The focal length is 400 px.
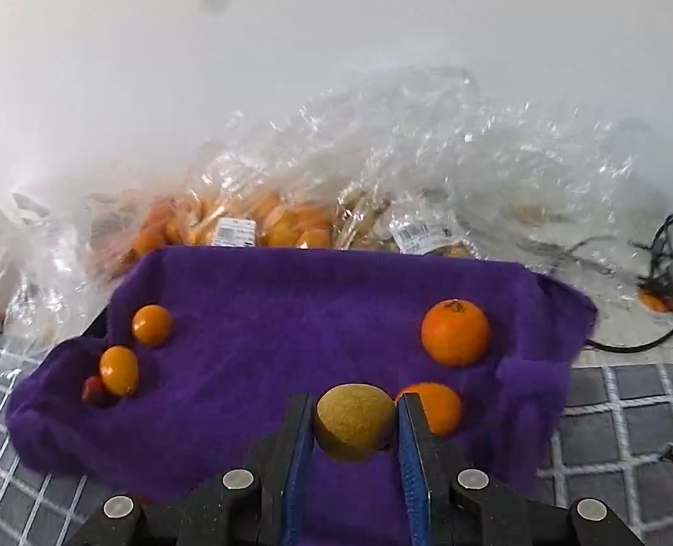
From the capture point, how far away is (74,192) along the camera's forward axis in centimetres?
53.7

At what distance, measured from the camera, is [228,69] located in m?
0.38

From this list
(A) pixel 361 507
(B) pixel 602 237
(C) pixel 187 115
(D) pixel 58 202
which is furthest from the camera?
(D) pixel 58 202

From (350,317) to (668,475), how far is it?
9.31 inches

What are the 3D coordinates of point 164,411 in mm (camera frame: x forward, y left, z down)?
(241, 118, 92)

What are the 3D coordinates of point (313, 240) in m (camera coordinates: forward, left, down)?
(0.349, 0.021, -0.029)

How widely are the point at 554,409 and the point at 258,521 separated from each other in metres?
0.16

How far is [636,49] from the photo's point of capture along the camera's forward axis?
261 mm

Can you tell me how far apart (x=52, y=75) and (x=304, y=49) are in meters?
0.39

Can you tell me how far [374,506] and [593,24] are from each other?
0.43m

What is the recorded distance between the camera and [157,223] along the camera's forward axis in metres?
0.41

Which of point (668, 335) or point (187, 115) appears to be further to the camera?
point (187, 115)

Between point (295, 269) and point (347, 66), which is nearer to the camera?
point (295, 269)

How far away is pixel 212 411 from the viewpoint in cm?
23.6

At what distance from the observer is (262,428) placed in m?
0.22

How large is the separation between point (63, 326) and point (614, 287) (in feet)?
1.64

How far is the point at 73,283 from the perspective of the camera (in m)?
0.35

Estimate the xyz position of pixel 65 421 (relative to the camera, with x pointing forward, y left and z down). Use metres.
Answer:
(0.225, 0.200, 0.103)

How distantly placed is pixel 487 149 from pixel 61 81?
22.06 inches

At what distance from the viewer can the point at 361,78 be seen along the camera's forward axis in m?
0.36

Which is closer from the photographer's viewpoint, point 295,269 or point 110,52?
point 295,269

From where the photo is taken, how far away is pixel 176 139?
1.468ft

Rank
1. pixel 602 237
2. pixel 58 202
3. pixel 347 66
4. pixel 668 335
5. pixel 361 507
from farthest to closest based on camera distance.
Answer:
pixel 58 202 → pixel 347 66 → pixel 602 237 → pixel 668 335 → pixel 361 507
